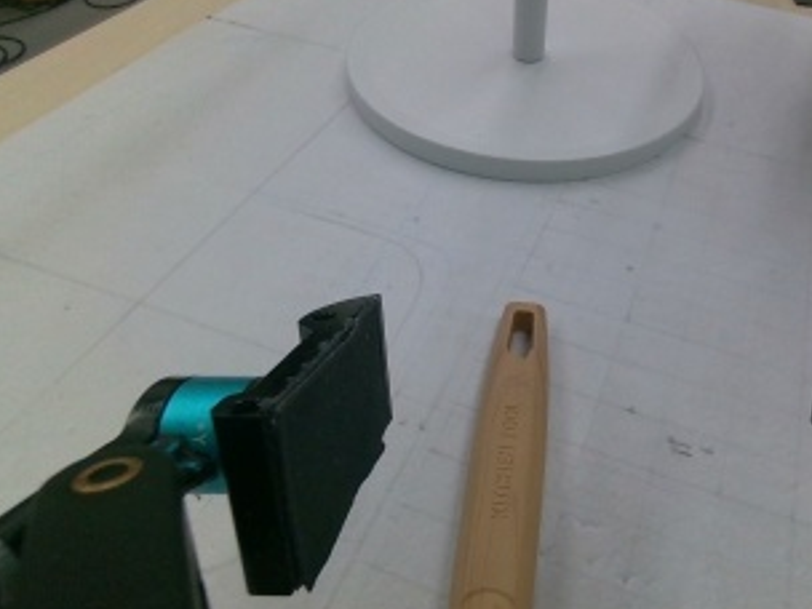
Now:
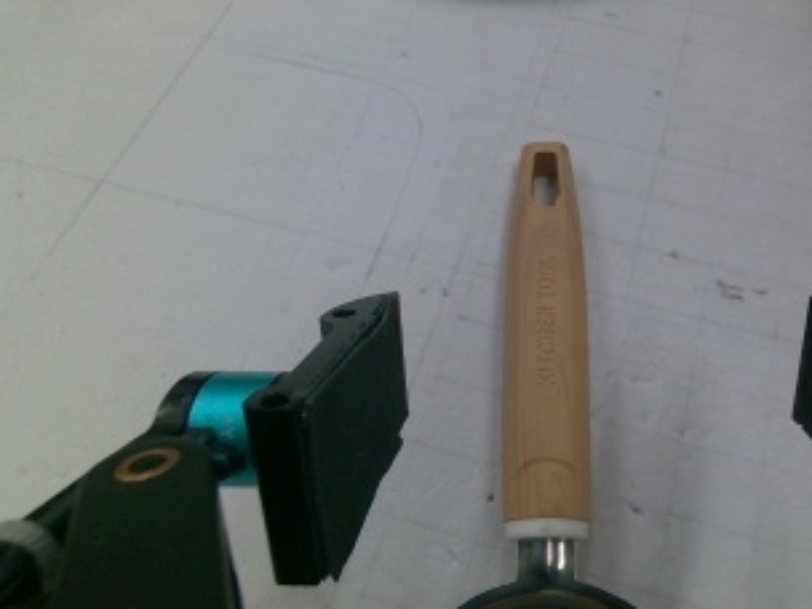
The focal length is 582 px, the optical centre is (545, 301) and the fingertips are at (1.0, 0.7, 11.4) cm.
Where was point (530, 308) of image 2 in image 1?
[493, 446]
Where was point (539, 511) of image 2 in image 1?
out of view
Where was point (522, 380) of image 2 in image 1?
[477, 512]
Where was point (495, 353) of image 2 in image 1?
[459, 487]
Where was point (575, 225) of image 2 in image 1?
[544, 376]
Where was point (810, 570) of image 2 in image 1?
out of view
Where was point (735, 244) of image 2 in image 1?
[687, 405]
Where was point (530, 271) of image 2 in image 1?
[497, 413]
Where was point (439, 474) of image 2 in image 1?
[391, 600]
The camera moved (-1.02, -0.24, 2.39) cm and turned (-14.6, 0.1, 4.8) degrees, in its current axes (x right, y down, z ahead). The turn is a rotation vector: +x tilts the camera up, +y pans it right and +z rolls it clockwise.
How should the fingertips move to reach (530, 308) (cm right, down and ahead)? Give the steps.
Same point in image 1: (493, 446)
Lens distortion: small
With the camera's turn undone = (493, 446) rotated by (14.6, -0.1, -4.8) degrees = (499, 299)
Parallax in x = 499 - 530 = -31 px
Pixels from centre = 499 - 545 = -46 px
Depth = (focal length * move right - pixels from centre * move ahead) / parallax = (582 * (-1.02) - (-46) * 2.39) / (-31) = (-593.64 - (-109.94)) / (-31) = -483.7 / (-31) = 15.6 cm
Right of the camera = (x - centre x) * depth / focal length = (530 - 545) * 15.6 / 582 = -0.4 cm
Down from the camera = (y - centre y) * depth / focal length = (308 - 301) * 15.6 / 582 = 0.2 cm
Offset = (right, down, depth) - fingertips = (-0.4, 0.2, 15.6) - (1.0, 0.7, 11.4) = (-1.4, -0.5, 4.2) cm
Between the fingers? no
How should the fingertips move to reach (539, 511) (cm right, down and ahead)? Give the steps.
Same point in image 1: out of view, so can't triangulate
Estimated depth ≈ 13.6 cm
Right of the camera = (x - centre x) * depth / focal length = (539 - 545) * 13.6 / 582 = -0.1 cm
Down from the camera = (y - centre y) * depth / focal length = (511 - 301) * 13.6 / 582 = 4.9 cm
Offset = (right, down, depth) - fingertips = (-0.1, 4.9, 13.6) - (1.0, 0.7, 11.4) = (-1.1, 4.2, 2.2) cm
Between the fingers? no
